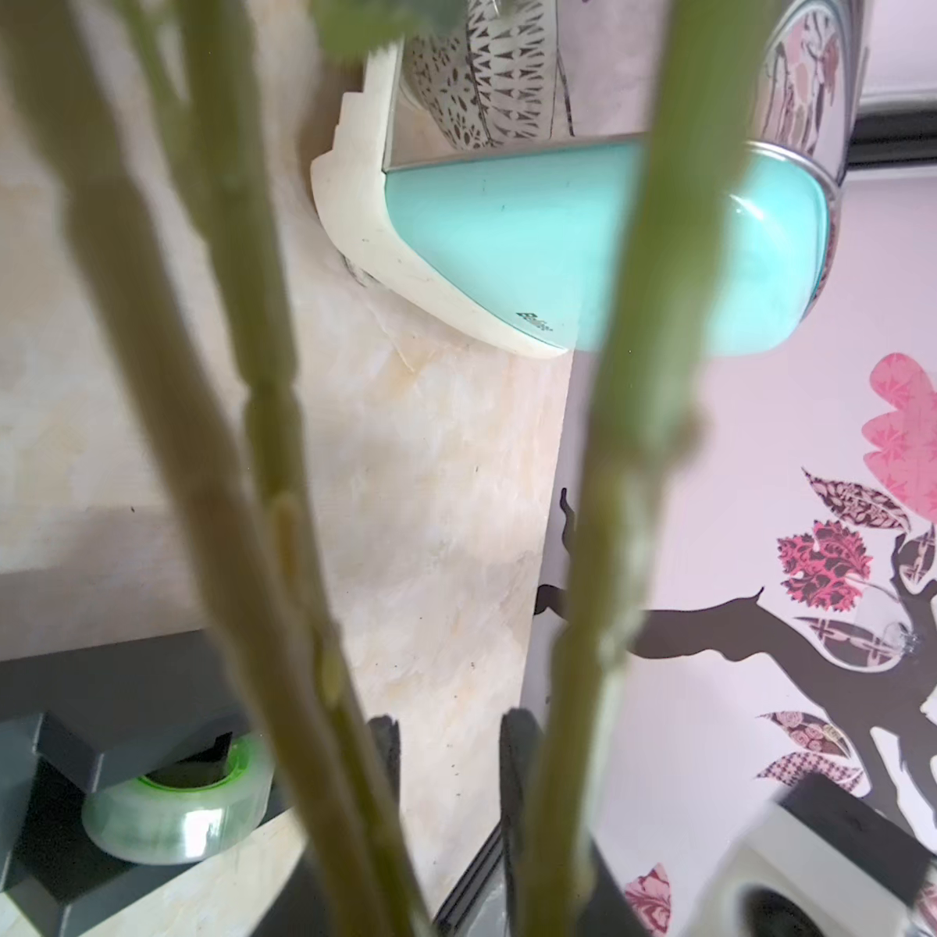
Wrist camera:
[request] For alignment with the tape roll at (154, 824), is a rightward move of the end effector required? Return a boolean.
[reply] False
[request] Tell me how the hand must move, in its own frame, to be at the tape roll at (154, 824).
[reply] 74 mm to the left, 52 mm down and 17 mm forward
